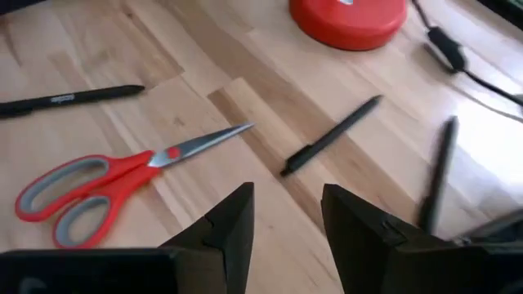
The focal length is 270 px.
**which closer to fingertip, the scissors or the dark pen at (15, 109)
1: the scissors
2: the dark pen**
1

